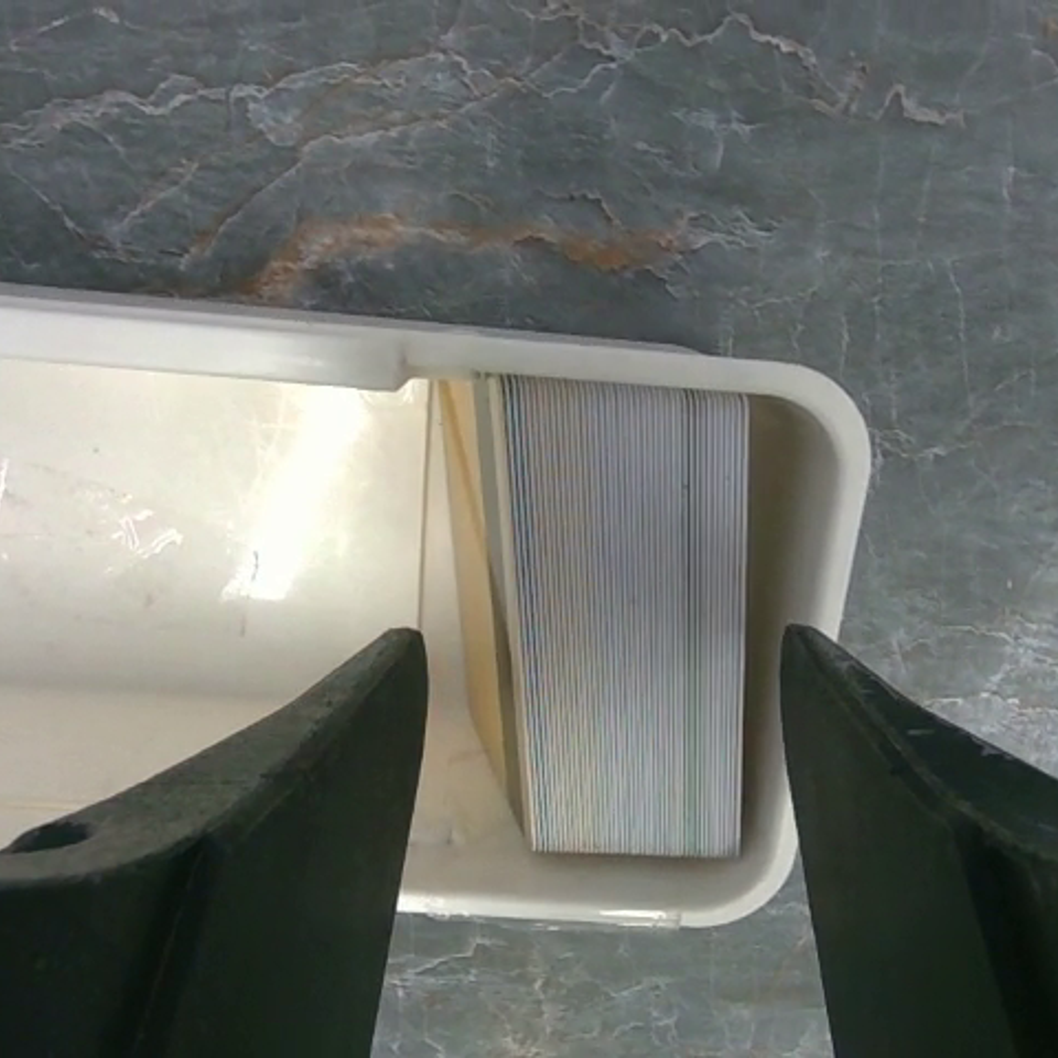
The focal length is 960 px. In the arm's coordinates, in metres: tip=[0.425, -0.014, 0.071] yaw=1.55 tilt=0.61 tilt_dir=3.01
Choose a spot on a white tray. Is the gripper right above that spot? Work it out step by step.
White tray: pixel (42, 534)
Spot straight below the gripper: (598, 640)
Offset right in the image ≈ -0.109 m
Offset up in the image ≈ 0.008 m
Image right, in the arm's axes = (cos(yaw), sin(yaw)) = (cos(1.55), sin(1.55)) = (0.021, 1.000)
Image up, in the arm's axes = (-sin(yaw), cos(yaw)) = (-1.000, 0.021)
Move = offset right × image right + offset up × image up = -0.109 × (0.021, 1.000) + 0.008 × (-1.000, 0.021) = (-0.010, -0.109) m
New position = tip + move = (0.425, -0.014) + (-0.010, -0.109) = (0.415, -0.123) m
Distance to move = √((-0.010)² + (-0.109)²) = 0.109 m
Lined up (within 0.02 m)? 0.109 ≥ 0.02, so no
